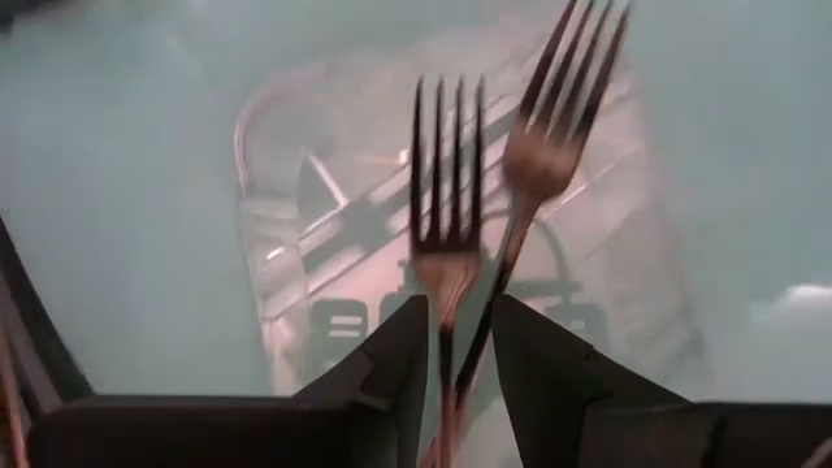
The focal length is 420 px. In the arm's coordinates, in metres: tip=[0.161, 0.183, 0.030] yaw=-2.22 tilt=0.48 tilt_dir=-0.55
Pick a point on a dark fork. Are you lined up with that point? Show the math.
Dark fork: pixel (446, 251)
Where the gripper would land: (455, 307)
Error right in the image ≈ -0.003 m
Error up in the image ≈ 0.018 m
Image right, in the arm's axes = (cos(yaw), sin(yaw)) = (cos(-2.22), sin(-2.22)) = (-0.605, -0.797)
Image up, in the arm's axes = (-sin(yaw), cos(yaw)) = (0.797, -0.605)
Move = error right × image right + error up × image up = -0.003 × (-0.605, -0.797) + 0.018 × (0.797, -0.605) = (0.016, -0.008) m
Target = tip + move = (0.161, 0.183) + (0.016, -0.008) = (0.177, 0.175) m
Distance to move = √(0.016² + (-0.008)²) = 0.018 m
Lined up (within 0.02 m)? 0.018 < 0.02, so yes
